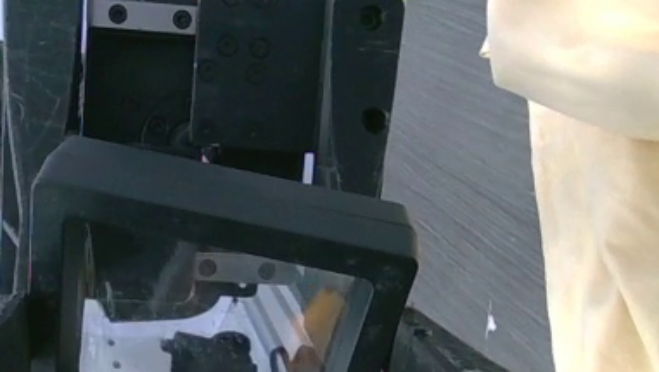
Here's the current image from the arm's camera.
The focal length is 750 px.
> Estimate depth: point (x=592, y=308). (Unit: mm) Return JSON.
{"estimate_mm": 371}
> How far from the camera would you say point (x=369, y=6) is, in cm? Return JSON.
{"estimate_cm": 22.6}
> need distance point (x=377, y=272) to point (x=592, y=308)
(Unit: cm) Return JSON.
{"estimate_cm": 27.2}
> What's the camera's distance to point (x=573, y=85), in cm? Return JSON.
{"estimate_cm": 37.3}
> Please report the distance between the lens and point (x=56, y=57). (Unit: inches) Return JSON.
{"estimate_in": 7.8}
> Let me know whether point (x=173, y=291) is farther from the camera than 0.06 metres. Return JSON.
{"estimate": true}
